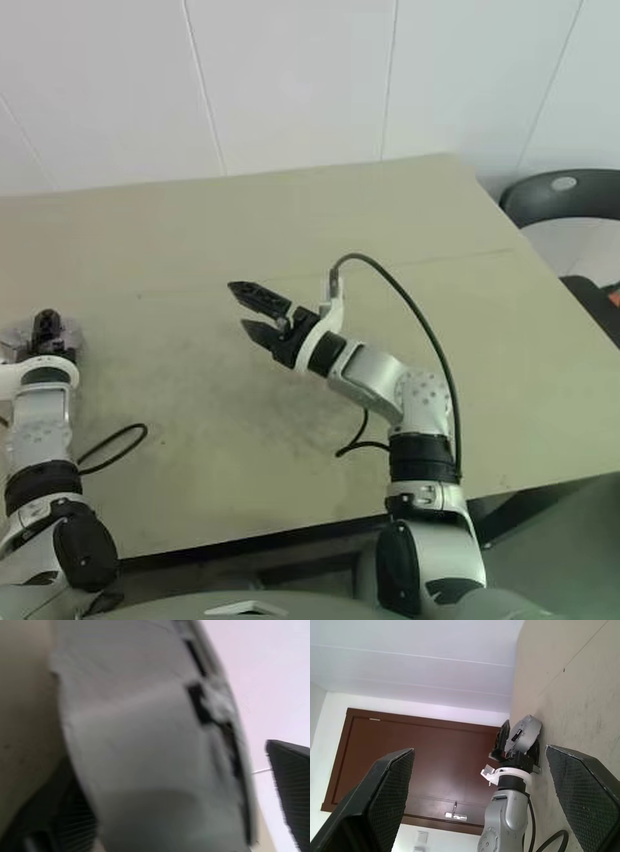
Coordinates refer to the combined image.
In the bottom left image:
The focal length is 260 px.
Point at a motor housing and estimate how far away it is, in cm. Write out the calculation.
Position in the image: (147, 738)
Opposite edges: (71, 758), (238, 709)
Size in the image = √((238 - 71)² + (758 - 709)²) = 174 px
Real size ≈ 4.3 cm
Depth = focal length × real size / size in the image = 260 × 4.3 / 174 = 6.4 cm
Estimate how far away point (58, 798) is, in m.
0.062
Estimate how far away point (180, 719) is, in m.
0.062
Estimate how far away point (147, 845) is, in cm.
6.6
